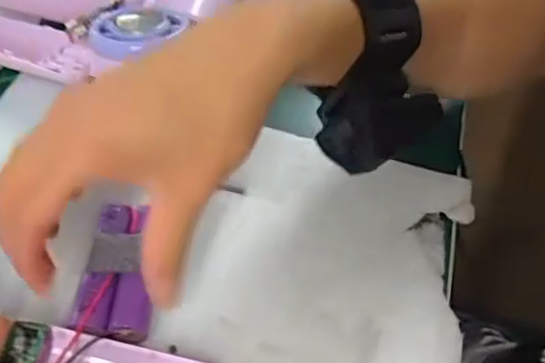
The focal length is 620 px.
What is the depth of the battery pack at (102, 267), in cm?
29.2
